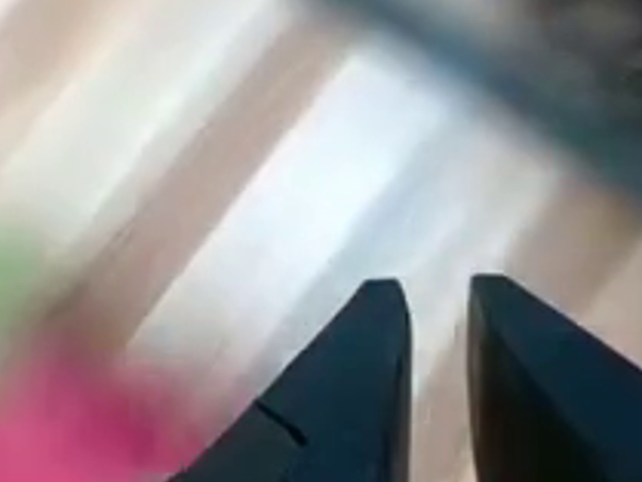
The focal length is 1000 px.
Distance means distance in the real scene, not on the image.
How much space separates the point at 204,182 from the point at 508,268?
0.405 feet

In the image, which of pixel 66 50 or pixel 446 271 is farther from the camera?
pixel 66 50

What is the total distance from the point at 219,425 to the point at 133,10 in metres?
0.172

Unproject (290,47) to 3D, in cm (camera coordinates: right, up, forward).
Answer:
(-1.2, 7.8, 39.6)

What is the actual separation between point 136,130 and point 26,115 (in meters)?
0.049

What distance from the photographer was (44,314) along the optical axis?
403 millimetres

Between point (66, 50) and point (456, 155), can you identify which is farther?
point (66, 50)

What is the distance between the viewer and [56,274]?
15.90 inches

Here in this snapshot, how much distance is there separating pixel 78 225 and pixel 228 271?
0.216ft

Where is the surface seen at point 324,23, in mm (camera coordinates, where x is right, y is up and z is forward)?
(1, 88, 394)

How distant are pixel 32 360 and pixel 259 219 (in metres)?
0.106

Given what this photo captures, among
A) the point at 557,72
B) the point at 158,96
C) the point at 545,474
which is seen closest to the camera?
the point at 545,474

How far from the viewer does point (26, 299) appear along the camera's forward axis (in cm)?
40.5

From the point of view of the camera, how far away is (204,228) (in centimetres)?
39.5

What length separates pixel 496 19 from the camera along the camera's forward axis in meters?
0.381

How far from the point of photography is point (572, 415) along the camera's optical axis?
7.3 centimetres

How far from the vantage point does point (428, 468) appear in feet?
1.214

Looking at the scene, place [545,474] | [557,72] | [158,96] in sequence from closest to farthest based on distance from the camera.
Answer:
[545,474]
[557,72]
[158,96]

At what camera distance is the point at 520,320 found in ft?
0.309

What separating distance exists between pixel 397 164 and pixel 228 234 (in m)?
0.072

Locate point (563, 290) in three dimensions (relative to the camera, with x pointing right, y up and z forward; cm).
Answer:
(8.9, -1.8, 36.7)

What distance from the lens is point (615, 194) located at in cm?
36.6
